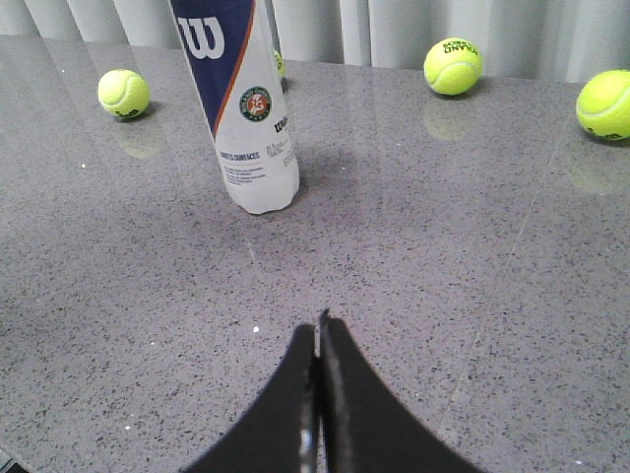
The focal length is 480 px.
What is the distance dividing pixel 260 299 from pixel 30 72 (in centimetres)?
81.5

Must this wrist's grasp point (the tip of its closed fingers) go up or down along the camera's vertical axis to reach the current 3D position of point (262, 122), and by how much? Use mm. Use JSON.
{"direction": "up", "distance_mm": 119}

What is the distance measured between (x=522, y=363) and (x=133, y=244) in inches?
13.73

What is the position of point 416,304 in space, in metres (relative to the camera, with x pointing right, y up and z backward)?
(0.078, -0.059, -0.362)

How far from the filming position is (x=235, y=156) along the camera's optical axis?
42.8 centimetres

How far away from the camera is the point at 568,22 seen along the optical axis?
58.1cm

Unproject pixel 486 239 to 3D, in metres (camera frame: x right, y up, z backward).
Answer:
(0.145, -0.012, -0.405)

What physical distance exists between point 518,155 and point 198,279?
0.34 meters

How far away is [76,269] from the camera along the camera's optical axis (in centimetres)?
44.7

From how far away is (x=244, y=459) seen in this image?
6.4 centimetres

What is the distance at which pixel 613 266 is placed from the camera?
36.5cm

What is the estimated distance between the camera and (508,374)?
308 millimetres

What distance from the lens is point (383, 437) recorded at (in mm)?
68

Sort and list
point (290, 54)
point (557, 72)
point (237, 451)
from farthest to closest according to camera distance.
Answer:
point (290, 54), point (557, 72), point (237, 451)

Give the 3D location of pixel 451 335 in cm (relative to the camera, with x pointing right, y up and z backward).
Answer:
(9.6, -7.6, -33.6)

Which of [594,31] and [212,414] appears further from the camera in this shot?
[594,31]

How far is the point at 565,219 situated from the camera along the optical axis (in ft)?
1.35

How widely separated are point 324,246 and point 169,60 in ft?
2.02

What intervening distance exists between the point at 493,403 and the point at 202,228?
0.980 feet

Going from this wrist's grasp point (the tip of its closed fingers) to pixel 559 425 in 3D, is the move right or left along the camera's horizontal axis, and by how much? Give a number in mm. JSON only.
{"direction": "right", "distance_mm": 138}

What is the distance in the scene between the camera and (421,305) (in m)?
0.36

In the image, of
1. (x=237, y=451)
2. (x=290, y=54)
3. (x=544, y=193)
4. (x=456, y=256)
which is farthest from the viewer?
(x=290, y=54)

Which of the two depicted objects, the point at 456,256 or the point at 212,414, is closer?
the point at 212,414

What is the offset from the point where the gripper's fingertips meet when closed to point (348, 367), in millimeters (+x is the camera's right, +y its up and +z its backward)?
(4, 6, 27)

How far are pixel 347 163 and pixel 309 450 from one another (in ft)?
1.56

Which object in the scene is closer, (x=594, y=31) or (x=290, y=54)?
(x=594, y=31)

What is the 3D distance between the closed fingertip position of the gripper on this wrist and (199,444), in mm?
221
